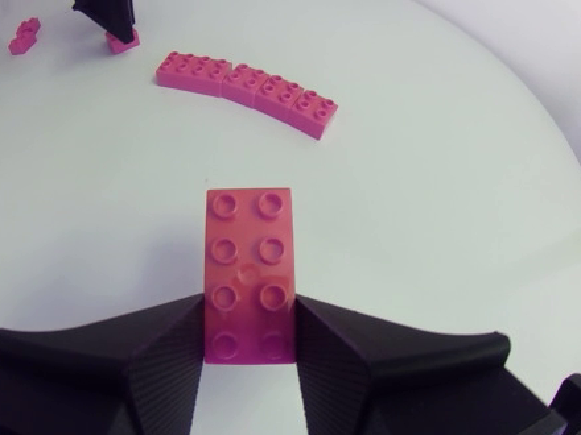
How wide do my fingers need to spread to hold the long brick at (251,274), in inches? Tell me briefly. The physical width of the long brick at (251,274) comes out to 1.3 in.
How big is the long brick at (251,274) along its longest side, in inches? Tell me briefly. Measured end to end, the long brick at (251,274) is approximately 2.6 in.
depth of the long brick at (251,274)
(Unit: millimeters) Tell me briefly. From where the picture was taken, the long brick at (251,274) is about 107 mm away.
